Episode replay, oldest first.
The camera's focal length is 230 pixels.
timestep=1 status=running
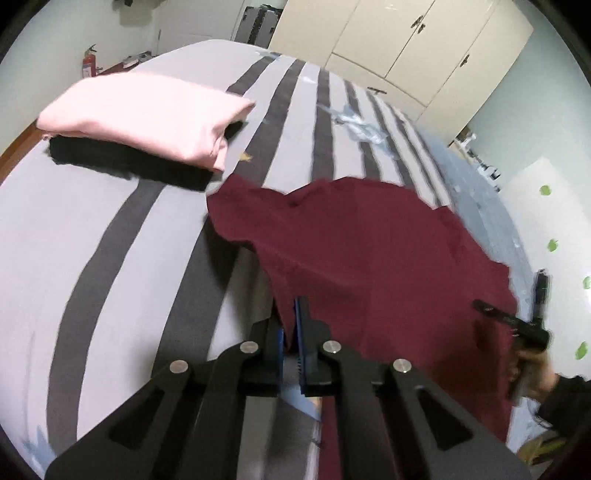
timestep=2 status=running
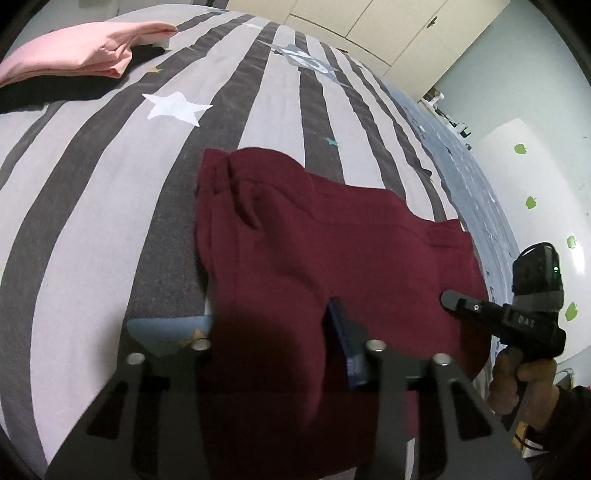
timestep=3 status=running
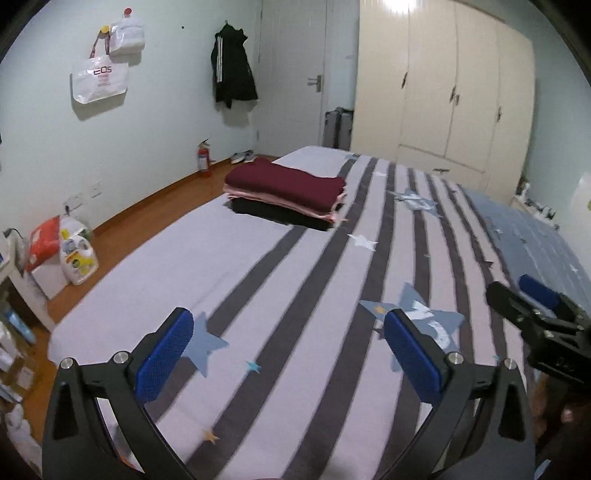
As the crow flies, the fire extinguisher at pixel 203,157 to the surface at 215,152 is 25.5 centimetres.
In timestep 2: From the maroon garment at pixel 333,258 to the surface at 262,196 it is 6.1 centimetres.
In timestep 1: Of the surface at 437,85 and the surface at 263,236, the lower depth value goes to the surface at 263,236.
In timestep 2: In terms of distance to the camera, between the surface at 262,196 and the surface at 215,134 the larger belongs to the surface at 215,134.
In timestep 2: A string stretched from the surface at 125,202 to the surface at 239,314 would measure 10.8 centimetres.
